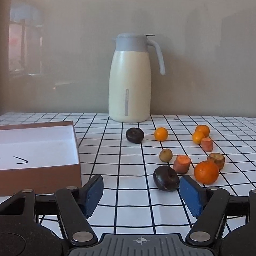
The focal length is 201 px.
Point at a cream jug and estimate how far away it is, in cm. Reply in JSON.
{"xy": [130, 79], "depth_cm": 56.4}
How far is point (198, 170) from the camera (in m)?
0.314
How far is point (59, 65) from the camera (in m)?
0.662
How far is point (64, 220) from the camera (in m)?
0.069
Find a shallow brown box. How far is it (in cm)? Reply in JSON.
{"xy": [7, 175], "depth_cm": 23.4}
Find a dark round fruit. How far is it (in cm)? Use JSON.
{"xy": [165, 178], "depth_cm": 28.9}
